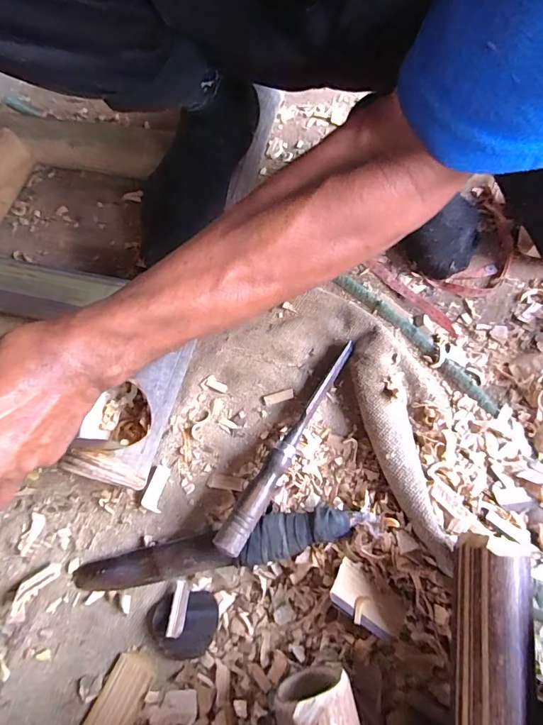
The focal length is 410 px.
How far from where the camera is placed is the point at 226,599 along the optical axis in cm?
36.8

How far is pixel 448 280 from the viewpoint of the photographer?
1.622ft

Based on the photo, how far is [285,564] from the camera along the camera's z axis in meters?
0.38

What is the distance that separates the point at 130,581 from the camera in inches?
14.84

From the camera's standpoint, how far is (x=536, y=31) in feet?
0.50

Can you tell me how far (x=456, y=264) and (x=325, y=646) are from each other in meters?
0.41

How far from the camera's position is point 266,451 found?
1.376ft

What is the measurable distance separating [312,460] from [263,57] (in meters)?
0.35

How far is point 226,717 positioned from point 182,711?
0.125ft

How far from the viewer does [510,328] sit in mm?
462

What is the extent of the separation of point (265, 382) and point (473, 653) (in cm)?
28.2

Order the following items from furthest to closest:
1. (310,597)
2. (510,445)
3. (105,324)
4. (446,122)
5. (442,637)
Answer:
(510,445), (310,597), (442,637), (105,324), (446,122)

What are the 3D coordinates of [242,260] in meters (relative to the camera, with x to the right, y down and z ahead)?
(-0.018, -0.062, 0.249)

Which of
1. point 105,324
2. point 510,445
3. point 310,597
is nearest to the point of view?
point 105,324

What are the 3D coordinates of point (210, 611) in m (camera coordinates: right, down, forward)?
(-0.053, 0.216, 0.355)

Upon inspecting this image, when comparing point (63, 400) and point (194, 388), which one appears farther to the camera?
point (194, 388)

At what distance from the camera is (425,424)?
0.41 metres

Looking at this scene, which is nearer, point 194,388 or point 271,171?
point 194,388

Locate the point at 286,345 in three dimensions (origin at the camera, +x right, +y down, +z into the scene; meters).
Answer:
(0.016, -0.019, 0.458)

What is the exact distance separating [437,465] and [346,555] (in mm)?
120

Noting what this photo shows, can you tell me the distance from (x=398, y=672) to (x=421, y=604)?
0.169ft

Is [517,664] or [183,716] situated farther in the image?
[183,716]

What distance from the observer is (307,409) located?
412 mm
